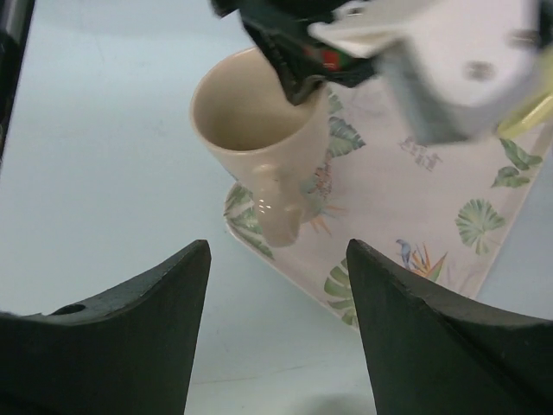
Is the point at <411, 174> nearer the camera than the point at <3, 301> is? Return a boolean.
False
is the camera less than 52 centimeters away from the point at <34, 285>
Return a boolean.
True
how much further back is the point at <102, 37> compared to the point at <460, 130>
Use cm.
28.1 centimeters
Does the point at <186, 384> lie farther from the camera than the point at <81, 371>? Return a boolean.
True
How much distance lies between the point at <3, 301> and the point at <411, 174>, point to point? Use cm.
46.9 centimeters
Kindly provide the distance between the point at <34, 285> and the point at <81, 371>. Use cm.
35.1 centimeters
